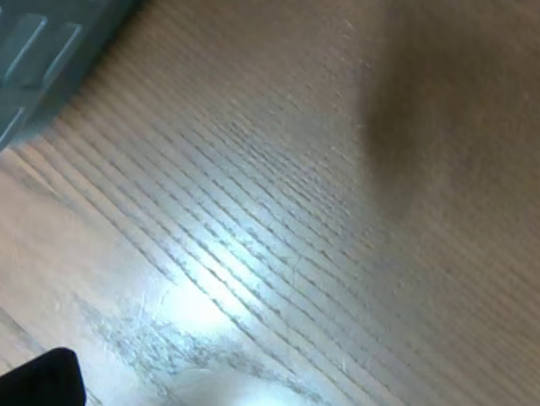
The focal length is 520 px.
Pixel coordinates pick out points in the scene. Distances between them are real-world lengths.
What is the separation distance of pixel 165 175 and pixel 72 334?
9.2cm

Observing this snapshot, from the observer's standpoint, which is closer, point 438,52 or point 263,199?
point 438,52

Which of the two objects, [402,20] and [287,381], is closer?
[402,20]

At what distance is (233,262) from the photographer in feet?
0.787

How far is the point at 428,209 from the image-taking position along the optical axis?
219 millimetres

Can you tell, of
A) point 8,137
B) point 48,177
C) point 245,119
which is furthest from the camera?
point 48,177

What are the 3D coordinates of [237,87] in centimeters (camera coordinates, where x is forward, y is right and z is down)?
(22.8, -1.3, -5.0)

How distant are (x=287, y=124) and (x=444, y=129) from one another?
67 millimetres

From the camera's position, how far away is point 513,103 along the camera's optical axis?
0.674 ft

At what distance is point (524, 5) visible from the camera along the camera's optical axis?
19.9 centimetres

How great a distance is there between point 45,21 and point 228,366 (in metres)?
0.163

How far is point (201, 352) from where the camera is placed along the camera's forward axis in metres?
0.249

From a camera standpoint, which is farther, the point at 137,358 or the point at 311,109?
the point at 137,358

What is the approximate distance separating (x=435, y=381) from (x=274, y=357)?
0.242 ft

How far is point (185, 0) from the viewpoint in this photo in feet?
0.745

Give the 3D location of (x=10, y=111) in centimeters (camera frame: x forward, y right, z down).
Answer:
(19.4, -9.1, -3.2)

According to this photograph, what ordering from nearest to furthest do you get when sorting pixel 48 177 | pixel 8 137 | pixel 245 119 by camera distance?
pixel 8 137 < pixel 245 119 < pixel 48 177

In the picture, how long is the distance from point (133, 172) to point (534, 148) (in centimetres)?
17.5

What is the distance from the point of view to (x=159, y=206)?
243 mm

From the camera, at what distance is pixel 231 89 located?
22.9cm

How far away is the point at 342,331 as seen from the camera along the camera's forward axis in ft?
0.768

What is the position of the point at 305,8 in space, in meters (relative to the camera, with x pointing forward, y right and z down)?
(0.217, 0.015, -0.081)

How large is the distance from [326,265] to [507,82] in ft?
0.359
